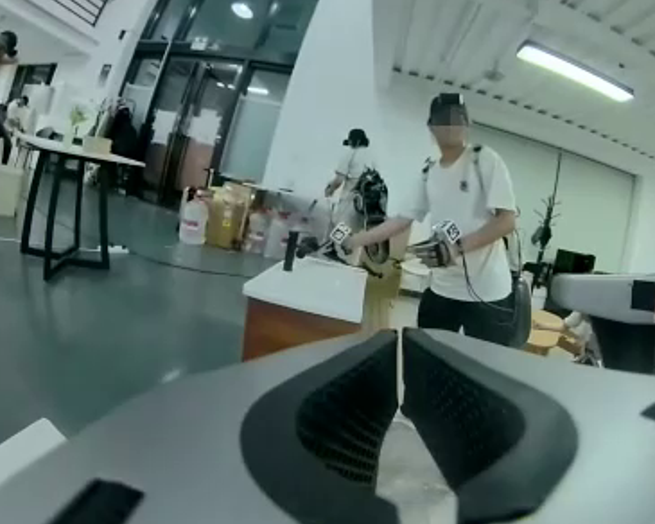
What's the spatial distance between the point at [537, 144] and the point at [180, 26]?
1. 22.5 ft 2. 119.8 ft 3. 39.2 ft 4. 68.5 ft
1.
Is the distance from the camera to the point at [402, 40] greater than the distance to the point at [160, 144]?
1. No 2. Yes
1.
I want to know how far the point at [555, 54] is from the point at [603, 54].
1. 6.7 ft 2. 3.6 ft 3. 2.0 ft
3.
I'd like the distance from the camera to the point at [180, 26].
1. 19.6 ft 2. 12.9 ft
2.
